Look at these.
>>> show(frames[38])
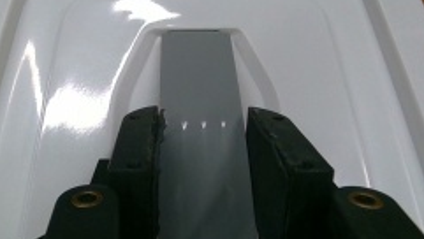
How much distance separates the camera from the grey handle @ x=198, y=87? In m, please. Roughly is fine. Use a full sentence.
The depth of the grey handle @ x=198, y=87 is 0.13 meters.

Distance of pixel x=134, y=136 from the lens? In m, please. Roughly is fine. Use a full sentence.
Seen from the camera, pixel x=134, y=136 lies at a depth of 0.09 meters.

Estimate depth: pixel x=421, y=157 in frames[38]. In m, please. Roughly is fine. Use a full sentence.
Measured from the camera, pixel x=421, y=157 in frames[38] is 0.13 meters away.

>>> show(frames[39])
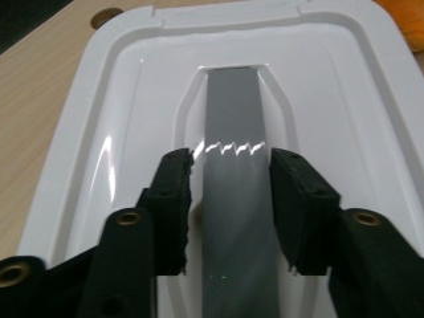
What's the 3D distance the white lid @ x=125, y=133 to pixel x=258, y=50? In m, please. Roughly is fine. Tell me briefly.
Straight-line distance, the white lid @ x=125, y=133 to pixel x=258, y=50: 0.09 meters.

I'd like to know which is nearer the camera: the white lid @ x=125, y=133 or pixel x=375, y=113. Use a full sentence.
Comparing the white lid @ x=125, y=133 with pixel x=375, y=113, the nearer to the camera is pixel x=375, y=113.

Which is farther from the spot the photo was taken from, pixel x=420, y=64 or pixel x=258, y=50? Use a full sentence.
Comparing pixel x=420, y=64 with pixel x=258, y=50, the object at greater depth is pixel x=420, y=64.

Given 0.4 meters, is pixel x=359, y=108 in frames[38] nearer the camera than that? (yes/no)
Yes.

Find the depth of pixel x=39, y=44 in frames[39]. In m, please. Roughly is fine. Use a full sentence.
The camera is separated from pixel x=39, y=44 in frames[39] by 0.39 meters.

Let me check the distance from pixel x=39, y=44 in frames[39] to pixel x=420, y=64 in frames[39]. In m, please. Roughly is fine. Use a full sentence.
The segment joining pixel x=39, y=44 in frames[39] and pixel x=420, y=64 in frames[39] has a length of 0.47 meters.

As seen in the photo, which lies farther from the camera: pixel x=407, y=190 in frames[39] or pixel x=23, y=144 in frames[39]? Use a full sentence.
Of pixel x=407, y=190 in frames[39] and pixel x=23, y=144 in frames[39], the more distant from the viewpoint is pixel x=23, y=144 in frames[39].

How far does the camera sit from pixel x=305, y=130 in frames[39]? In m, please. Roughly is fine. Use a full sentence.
Looking through the camera, pixel x=305, y=130 in frames[39] is about 0.14 meters away.

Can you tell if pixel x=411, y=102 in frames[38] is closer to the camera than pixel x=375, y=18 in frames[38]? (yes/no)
Yes.

